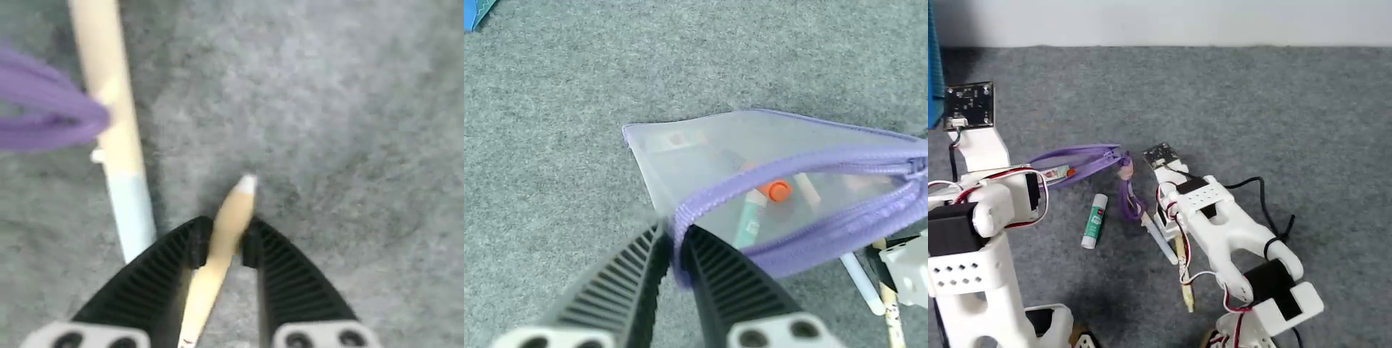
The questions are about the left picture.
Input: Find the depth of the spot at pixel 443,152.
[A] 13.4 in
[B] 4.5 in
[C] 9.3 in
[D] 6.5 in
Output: [B] 4.5 in
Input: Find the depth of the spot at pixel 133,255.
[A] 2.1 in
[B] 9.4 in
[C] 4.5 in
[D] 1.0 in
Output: [C] 4.5 in
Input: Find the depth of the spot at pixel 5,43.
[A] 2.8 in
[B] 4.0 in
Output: [B] 4.0 in
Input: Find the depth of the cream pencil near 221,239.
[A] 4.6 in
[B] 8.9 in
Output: [A] 4.6 in
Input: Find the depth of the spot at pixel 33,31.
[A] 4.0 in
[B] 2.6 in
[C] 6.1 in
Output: [A] 4.0 in
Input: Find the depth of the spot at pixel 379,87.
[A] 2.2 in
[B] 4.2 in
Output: [B] 4.2 in
